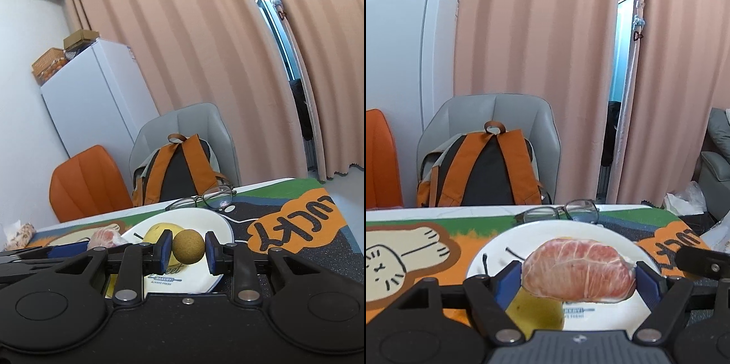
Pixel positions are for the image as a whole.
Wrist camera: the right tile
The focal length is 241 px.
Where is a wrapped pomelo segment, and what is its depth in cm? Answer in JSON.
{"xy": [578, 272], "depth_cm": 13.1}
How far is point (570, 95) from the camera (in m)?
1.304
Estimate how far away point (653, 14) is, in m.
1.083
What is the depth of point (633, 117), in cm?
145.2
